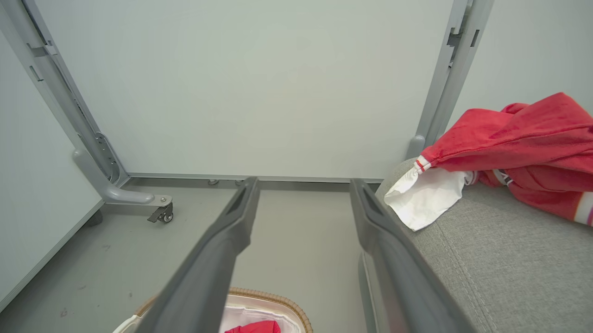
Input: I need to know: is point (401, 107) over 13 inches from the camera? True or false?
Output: true
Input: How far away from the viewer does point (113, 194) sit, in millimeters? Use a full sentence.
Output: Point (113, 194) appears at a camera distance of 660 millimeters.
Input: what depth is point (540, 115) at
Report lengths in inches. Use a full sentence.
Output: The distance between the lens and point (540, 115) is 8.1 inches.
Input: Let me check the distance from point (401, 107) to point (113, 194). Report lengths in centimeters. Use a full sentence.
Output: Between point (401, 107) and point (113, 194), the distance is 85.7 centimeters.
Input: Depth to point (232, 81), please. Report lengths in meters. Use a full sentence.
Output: The camera is separated from point (232, 81) by 0.580 meters.
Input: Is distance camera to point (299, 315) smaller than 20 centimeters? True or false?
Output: false
